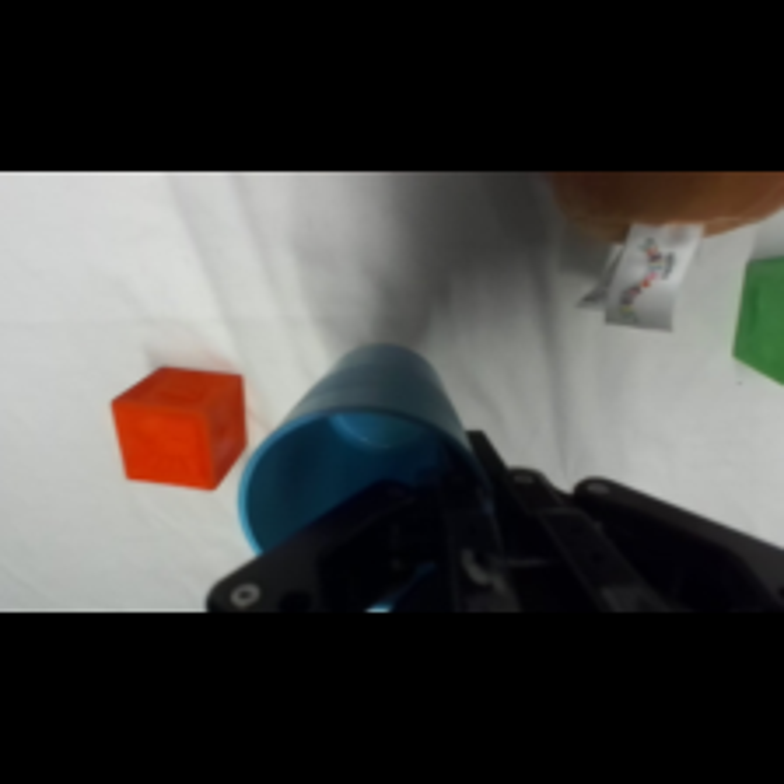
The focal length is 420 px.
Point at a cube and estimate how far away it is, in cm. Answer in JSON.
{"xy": [180, 425], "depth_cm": 24.1}
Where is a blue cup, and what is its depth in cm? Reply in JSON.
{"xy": [358, 453], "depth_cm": 19.6}
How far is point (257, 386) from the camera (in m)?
0.28
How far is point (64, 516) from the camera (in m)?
0.34
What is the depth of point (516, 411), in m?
0.27
